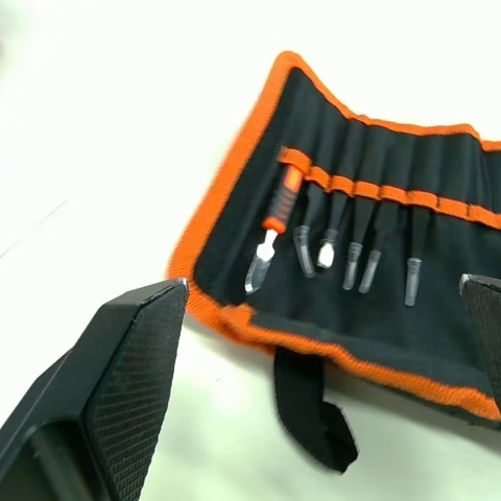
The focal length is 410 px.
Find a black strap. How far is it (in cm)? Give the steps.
Pixel: (311, 411)
Edge pixels: (282, 421), (329, 403)
Apparent span = √((329 − 282)² + (421 − 403)²) = 50 px
Actual span ≈ 1.9 cm
Distance from the camera = focal length × actual span ÷ apparent span = 410 × 1.9 ÷ 50 = 15.6 cm
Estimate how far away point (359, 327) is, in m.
0.174
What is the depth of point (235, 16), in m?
0.345
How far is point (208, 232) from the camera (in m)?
0.173
